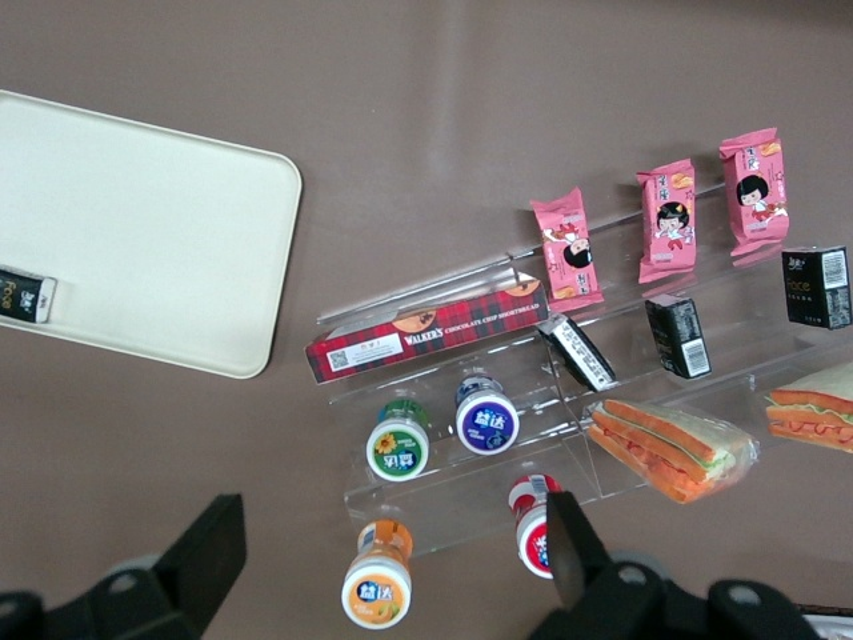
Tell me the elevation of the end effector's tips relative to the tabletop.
458 mm
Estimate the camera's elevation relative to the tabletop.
605 mm
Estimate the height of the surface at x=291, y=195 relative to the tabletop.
0 mm
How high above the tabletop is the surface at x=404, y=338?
112 mm
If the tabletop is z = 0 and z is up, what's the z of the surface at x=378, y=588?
232 mm
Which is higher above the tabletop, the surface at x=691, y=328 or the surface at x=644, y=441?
the surface at x=644, y=441
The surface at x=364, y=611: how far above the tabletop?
233 mm
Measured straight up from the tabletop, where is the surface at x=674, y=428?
227 mm
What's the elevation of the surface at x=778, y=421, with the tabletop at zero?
159 mm
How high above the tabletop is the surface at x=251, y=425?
0 mm
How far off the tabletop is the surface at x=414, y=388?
37 mm
